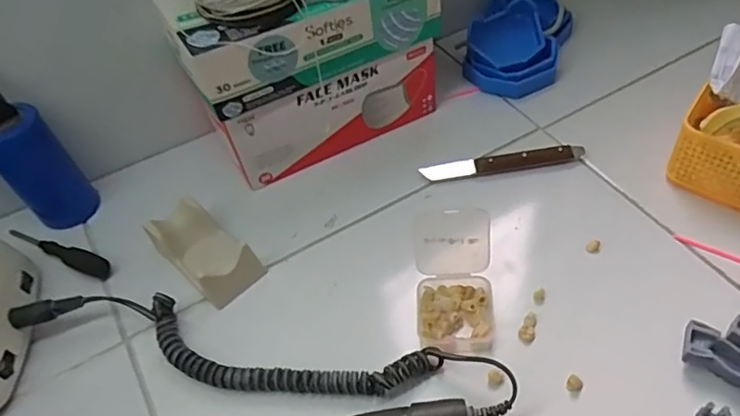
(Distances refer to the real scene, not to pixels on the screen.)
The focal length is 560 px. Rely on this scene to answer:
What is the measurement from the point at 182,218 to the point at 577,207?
0.329 m

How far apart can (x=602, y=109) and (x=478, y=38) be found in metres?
0.143

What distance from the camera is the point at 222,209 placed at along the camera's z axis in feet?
1.678

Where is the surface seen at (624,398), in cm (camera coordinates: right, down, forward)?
(17.1, 12.8, 35.3)

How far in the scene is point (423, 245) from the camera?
40.7 centimetres

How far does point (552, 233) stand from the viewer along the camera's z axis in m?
0.449

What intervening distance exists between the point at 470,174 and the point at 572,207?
96 millimetres

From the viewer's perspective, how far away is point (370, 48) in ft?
1.556

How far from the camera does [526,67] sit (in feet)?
1.820

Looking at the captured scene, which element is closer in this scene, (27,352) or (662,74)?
(27,352)

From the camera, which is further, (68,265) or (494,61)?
(494,61)

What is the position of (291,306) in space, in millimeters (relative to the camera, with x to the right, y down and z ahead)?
(-62, 81, 467)

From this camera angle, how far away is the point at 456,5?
2.019 feet

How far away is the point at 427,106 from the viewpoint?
0.553 m

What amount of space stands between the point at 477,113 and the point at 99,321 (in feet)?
1.290

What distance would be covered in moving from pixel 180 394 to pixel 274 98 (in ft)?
0.756

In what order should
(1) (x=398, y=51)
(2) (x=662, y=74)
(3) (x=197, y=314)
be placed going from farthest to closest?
(2) (x=662, y=74) → (1) (x=398, y=51) → (3) (x=197, y=314)

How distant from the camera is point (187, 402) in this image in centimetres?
40.2

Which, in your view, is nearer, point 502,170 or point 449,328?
point 449,328

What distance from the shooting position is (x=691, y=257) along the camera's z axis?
0.409 meters

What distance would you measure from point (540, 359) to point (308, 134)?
27.2 cm

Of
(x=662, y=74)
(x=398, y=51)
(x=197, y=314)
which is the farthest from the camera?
(x=662, y=74)

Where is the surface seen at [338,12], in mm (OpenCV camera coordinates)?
(-22, -148, 437)
